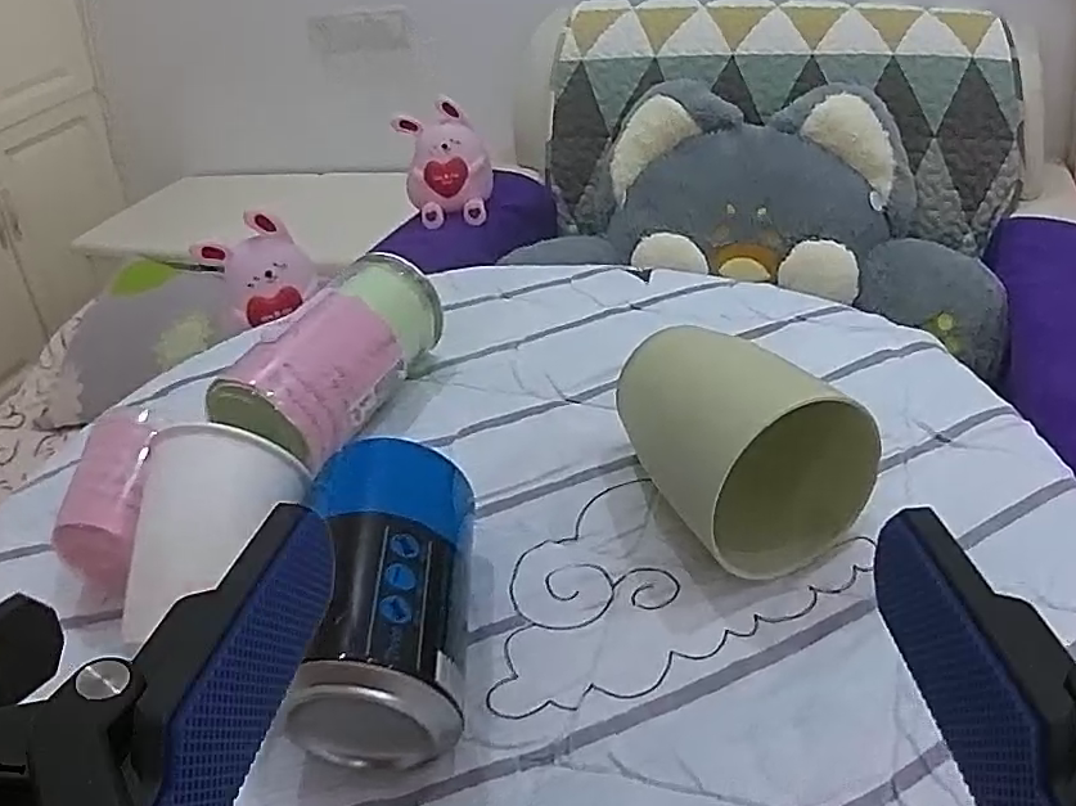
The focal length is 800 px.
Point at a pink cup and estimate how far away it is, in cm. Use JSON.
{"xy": [98, 516], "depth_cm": 27.9}
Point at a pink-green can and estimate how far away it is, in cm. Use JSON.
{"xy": [319, 377], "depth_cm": 36.1}
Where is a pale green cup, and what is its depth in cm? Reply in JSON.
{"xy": [761, 504], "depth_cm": 31.9}
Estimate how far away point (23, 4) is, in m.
1.536
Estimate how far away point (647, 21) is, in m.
1.133
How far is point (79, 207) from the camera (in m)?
1.815
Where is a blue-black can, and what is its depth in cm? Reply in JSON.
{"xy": [376, 696], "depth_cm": 20.7}
